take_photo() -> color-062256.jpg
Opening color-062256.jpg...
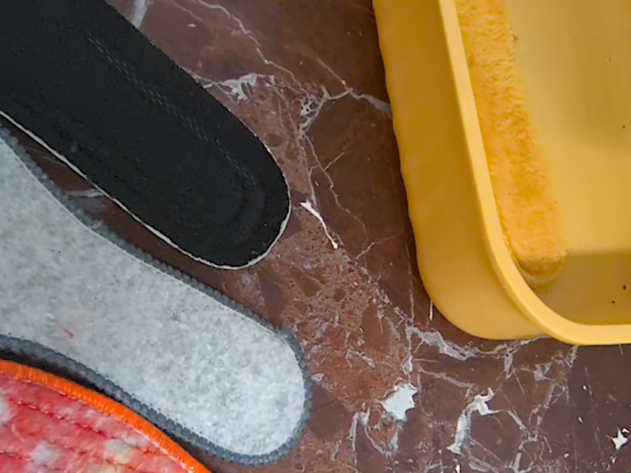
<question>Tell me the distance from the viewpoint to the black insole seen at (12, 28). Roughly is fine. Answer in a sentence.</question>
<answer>From where the picture was taken, the black insole seen at (12, 28) is about 0.24 m away.</answer>
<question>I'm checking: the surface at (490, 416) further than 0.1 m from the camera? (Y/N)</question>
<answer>Y</answer>
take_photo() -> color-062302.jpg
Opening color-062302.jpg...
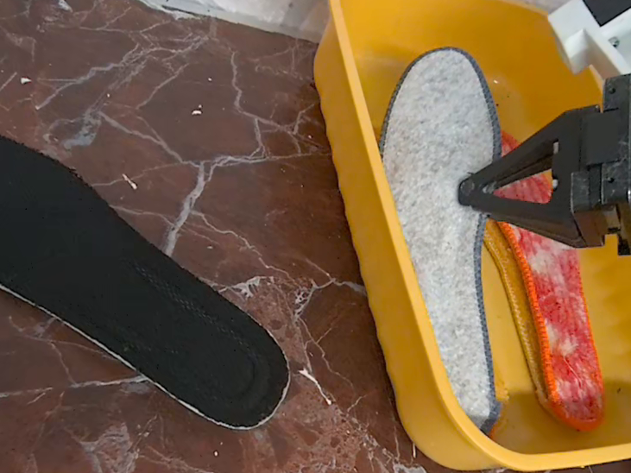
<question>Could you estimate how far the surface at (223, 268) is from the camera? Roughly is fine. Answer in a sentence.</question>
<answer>From the lens, the surface at (223, 268) is about 0.37 m away.</answer>
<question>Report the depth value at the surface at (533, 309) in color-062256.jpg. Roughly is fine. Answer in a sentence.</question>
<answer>In camera coordinates, the surface at (533, 309) in color-062256.jpg has a depth of 0.24 m.</answer>
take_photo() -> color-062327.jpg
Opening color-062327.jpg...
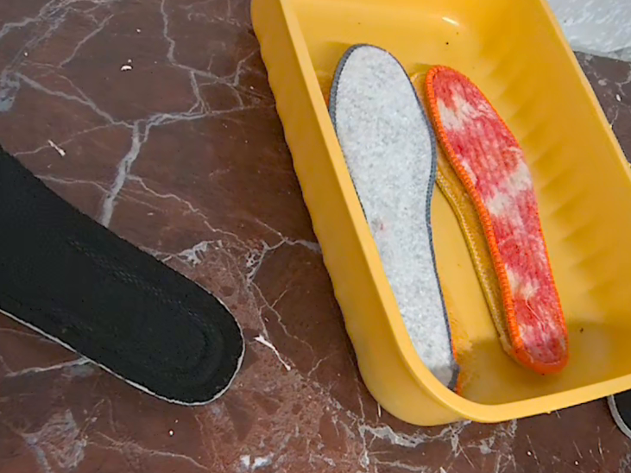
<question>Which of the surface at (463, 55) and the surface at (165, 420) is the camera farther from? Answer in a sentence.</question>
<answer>As for the surface at (463, 55) and the surface at (165, 420), the farther away is the surface at (463, 55).</answer>
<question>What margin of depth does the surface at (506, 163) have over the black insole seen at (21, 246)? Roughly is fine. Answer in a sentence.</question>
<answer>The depth of the surface at (506, 163) exceeds that of the black insole seen at (21, 246) by 0.17 m.</answer>
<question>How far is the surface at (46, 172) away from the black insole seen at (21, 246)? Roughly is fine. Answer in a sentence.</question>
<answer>The surface at (46, 172) and the black insole seen at (21, 246) are 0.05 m apart.</answer>
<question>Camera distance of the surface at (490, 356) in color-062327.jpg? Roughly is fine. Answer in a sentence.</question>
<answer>Looking through the camera, the surface at (490, 356) in color-062327.jpg is about 0.40 m away.</answer>
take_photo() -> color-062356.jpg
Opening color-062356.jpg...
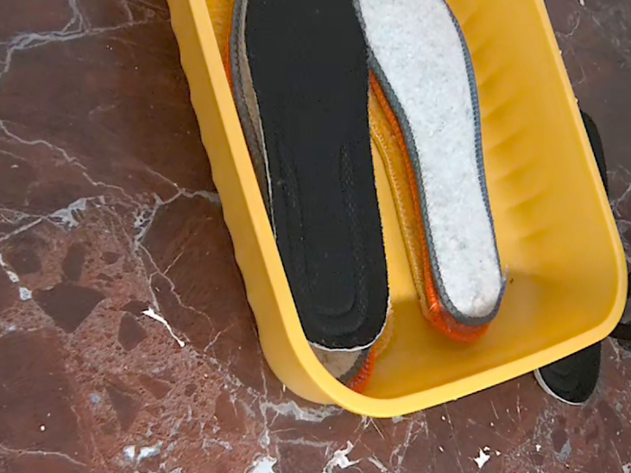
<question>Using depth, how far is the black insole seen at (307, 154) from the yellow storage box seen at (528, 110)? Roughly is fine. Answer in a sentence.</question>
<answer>From the black insole seen at (307, 154) to the yellow storage box seen at (528, 110) it is 0.18 m.</answer>
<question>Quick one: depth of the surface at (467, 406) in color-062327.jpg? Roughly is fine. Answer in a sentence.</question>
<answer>The camera's distance to the surface at (467, 406) in color-062327.jpg comes out to 0.28 m.</answer>
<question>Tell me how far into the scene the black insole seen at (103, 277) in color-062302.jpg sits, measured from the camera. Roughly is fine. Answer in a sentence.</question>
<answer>The scene depth at the black insole seen at (103, 277) in color-062302.jpg is 0.32 m.</answer>
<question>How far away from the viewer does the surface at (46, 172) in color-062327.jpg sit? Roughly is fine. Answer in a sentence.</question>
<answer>Measured from the camera, the surface at (46, 172) in color-062327.jpg is 0.33 m away.</answer>
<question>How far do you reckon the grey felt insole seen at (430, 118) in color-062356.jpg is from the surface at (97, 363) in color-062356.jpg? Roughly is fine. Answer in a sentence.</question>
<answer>In the real scene, the grey felt insole seen at (430, 118) in color-062356.jpg and the surface at (97, 363) in color-062356.jpg are separated by 0.25 m, point to point.</answer>
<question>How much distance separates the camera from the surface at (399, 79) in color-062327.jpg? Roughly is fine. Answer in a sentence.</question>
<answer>The surface at (399, 79) in color-062327.jpg appears at a camera distance of 0.46 m.</answer>
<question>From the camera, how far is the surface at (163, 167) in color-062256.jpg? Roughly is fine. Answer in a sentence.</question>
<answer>Relative to the camera, the surface at (163, 167) in color-062256.jpg sits at a depth of 0.25 m.</answer>
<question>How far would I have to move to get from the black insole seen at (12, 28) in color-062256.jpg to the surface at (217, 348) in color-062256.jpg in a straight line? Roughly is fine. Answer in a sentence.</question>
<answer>The black insole seen at (12, 28) in color-062256.jpg and the surface at (217, 348) in color-062256.jpg sit about 0.14 m from each other.</answer>
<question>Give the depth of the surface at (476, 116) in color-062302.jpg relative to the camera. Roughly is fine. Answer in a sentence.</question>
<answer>Judging by eye, the surface at (476, 116) in color-062302.jpg is 0.42 m from the camera.</answer>
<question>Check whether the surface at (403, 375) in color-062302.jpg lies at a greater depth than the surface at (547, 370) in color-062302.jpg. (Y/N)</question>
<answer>N</answer>
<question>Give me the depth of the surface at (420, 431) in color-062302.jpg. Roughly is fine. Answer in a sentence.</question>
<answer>The distance from the camera to the surface at (420, 431) in color-062302.jpg is 0.33 m.</answer>
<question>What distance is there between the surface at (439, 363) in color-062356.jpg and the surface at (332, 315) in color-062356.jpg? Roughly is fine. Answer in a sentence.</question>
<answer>A straight line from the surface at (439, 363) in color-062356.jpg to the surface at (332, 315) in color-062356.jpg would be 0.09 m long.</answer>
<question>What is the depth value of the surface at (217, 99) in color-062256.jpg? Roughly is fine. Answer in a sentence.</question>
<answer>The z-distance from the camera to the surface at (217, 99) in color-062256.jpg is 0.27 m.</answer>
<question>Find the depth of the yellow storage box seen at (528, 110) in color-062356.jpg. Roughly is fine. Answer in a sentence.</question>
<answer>The estimated depth of the yellow storage box seen at (528, 110) in color-062356.jpg from the camera is 0.43 m.</answer>
